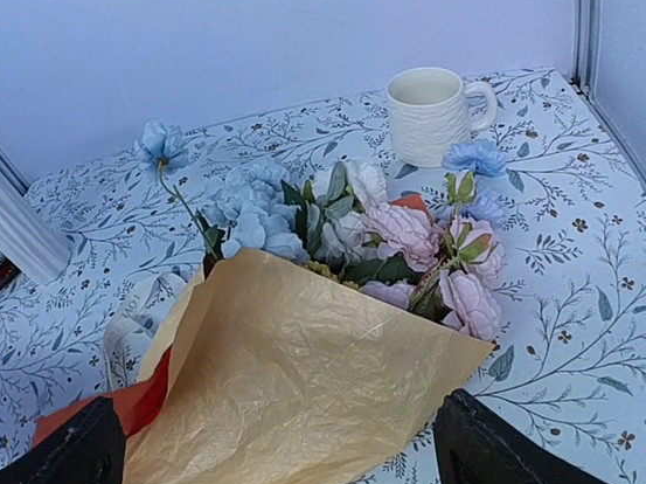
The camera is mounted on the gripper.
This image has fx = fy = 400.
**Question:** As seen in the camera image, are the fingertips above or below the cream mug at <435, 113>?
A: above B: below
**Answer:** B: below

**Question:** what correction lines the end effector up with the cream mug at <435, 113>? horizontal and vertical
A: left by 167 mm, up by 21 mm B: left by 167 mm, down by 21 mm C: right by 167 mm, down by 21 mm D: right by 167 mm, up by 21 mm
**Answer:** D: right by 167 mm, up by 21 mm

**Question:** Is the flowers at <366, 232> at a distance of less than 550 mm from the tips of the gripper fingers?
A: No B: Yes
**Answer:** B: Yes

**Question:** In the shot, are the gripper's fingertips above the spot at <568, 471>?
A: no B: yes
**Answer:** B: yes

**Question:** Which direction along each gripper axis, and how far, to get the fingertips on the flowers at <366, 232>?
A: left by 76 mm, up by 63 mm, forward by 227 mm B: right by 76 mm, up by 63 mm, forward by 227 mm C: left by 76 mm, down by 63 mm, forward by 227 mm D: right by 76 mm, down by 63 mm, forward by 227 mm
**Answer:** D: right by 76 mm, down by 63 mm, forward by 227 mm

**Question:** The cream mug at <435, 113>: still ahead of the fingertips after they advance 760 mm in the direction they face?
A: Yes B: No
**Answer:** B: No

